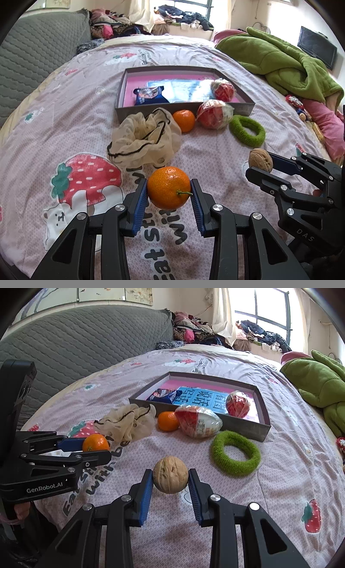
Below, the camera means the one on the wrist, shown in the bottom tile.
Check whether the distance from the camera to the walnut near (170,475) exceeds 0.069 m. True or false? true
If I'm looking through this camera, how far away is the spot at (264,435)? 20.0 cm
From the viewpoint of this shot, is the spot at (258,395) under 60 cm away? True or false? true
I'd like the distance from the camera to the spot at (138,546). 10.4 cm
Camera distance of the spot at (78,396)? 39.5 cm
